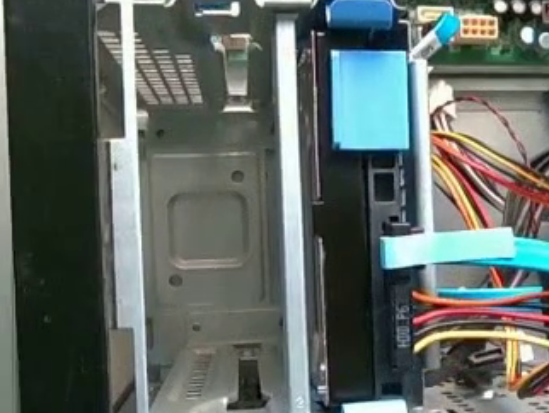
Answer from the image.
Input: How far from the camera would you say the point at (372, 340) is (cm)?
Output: 18.0 cm.
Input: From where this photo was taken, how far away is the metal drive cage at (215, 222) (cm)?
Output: 33.1 cm.
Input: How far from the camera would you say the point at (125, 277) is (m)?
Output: 0.163 m.
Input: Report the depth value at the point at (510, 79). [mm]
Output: 337 mm.
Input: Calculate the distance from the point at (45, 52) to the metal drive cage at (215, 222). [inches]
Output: 7.1 in.
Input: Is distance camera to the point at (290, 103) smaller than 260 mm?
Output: Yes.
